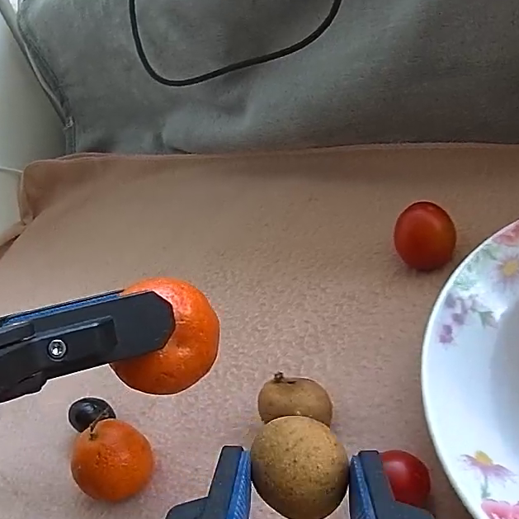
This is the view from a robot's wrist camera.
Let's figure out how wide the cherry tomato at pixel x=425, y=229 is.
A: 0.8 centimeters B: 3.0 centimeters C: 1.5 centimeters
B

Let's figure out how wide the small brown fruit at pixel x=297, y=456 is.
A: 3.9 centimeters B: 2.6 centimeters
B

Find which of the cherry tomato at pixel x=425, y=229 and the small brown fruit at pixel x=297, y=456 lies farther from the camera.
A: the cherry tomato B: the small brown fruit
A

